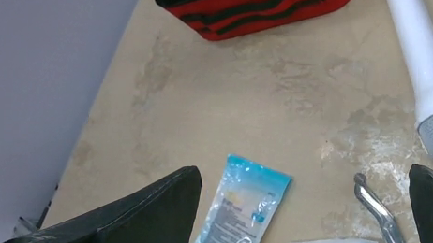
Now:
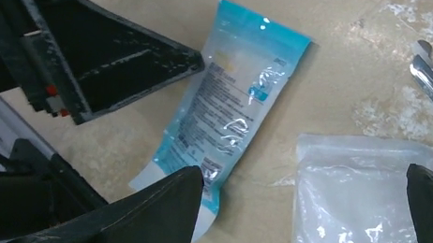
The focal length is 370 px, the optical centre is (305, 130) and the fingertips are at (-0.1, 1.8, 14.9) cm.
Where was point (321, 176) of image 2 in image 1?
out of view
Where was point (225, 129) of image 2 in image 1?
out of view
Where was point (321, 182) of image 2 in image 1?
out of view
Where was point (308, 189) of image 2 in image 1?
out of view
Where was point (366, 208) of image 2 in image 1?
out of view
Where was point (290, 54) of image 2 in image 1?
[278, 188]
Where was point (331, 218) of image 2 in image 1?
out of view
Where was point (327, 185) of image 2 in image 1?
out of view
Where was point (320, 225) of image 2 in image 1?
out of view
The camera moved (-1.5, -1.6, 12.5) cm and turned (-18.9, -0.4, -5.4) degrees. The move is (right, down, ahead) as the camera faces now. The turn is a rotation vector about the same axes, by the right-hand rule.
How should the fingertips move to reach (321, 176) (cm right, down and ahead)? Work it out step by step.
In image 1: out of view, so can't triangulate
Depth by eye ≈ 23.6 cm
Right of the camera = (x - centre x) · depth / focal length = (321 - 305) · 23.6 / 370 = 1.0 cm
Down from the camera = (y - centre y) · depth / focal length = (176 - 130) · 23.6 / 370 = 2.9 cm
From the fingertips = (right, down, depth) - fingertips = (1.0, 2.9, 23.6) - (-0.1, 1.8, 14.9) = (1.1, 1.1, 8.7) cm
Between the fingers? no
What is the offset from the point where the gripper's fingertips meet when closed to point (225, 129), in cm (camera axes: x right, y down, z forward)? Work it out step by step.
In image 1: out of view, so can't triangulate
Depth by eye ≈ 26.8 cm
Right of the camera = (x - centre x) · depth / focal length = (225 - 305) · 26.8 / 370 = -5.8 cm
Down from the camera = (y - centre y) · depth / focal length = (129 - 130) · 26.8 / 370 = -0.1 cm
From the fingertips = (right, down, depth) - fingertips = (-5.8, -0.1, 26.8) - (-0.1, 1.8, 14.9) = (-5.7, -1.9, 11.9) cm
Between the fingers? no
